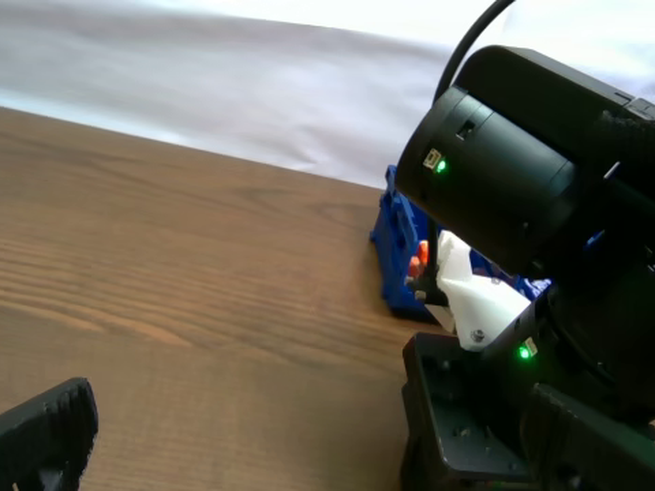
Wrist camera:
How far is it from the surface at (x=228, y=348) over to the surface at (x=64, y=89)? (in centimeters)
48.4

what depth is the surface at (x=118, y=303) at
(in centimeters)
32.6

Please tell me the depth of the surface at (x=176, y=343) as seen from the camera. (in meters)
0.309

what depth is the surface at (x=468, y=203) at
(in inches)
6.0

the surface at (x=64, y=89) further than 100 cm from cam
No.

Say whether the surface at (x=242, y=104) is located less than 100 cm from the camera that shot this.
Yes.

